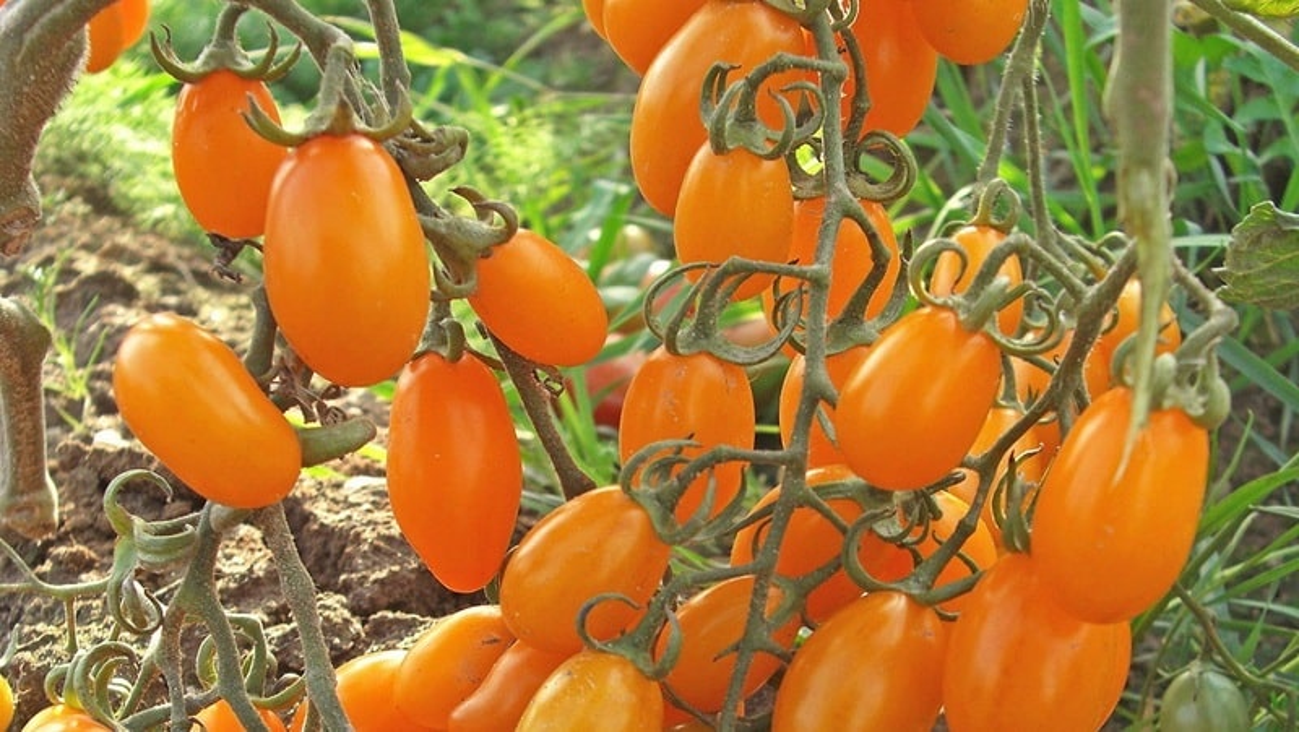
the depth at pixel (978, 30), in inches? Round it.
around 19 inches
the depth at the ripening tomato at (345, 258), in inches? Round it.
around 16 inches
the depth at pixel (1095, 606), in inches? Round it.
around 16 inches
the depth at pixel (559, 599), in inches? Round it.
around 18 inches
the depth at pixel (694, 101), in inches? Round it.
around 18 inches
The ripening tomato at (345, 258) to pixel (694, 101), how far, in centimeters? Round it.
around 8 centimeters
